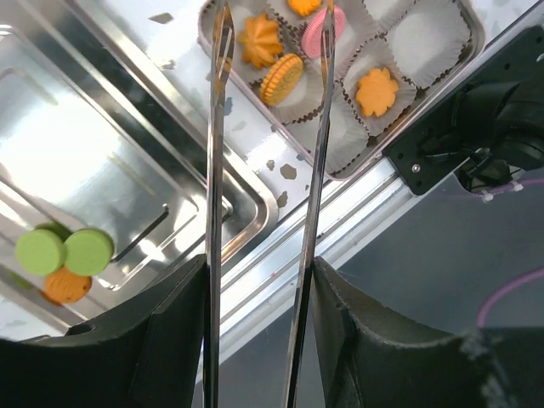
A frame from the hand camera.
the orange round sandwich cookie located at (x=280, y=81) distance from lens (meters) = 0.269
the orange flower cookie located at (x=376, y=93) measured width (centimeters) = 3.7
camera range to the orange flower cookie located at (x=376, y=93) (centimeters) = 31.2
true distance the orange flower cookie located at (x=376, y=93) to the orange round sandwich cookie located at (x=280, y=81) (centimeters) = 10.1
